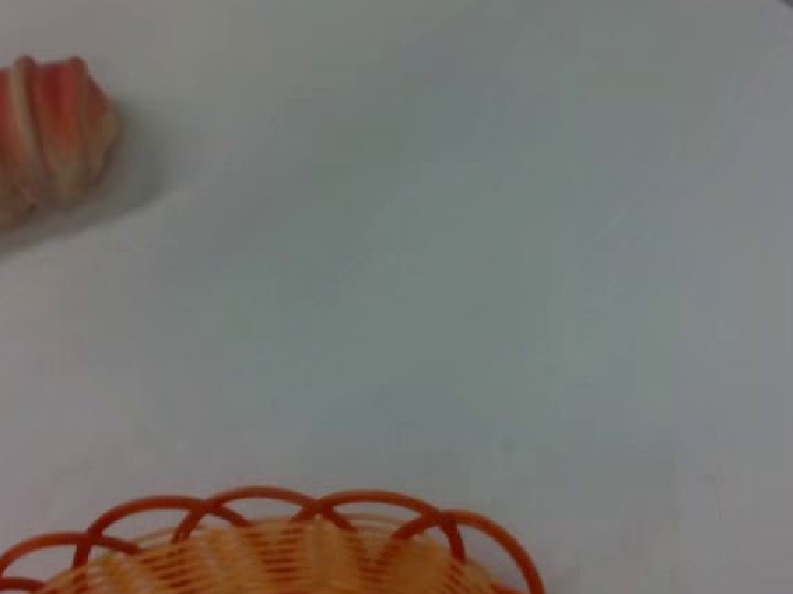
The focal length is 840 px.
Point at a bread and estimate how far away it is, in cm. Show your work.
Position in the image: (24, 122)
Edges: (37, 62), (37, 215)
Span in the image = 215 - 62 = 153 px
Physical span ~ 5.9 cm
Depth = focal length * physical span / span in the image = 840 * 5.9 / 153 = 32.4 cm
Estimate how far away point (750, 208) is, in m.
0.32
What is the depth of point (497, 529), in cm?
26.9
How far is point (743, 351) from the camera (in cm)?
29.3
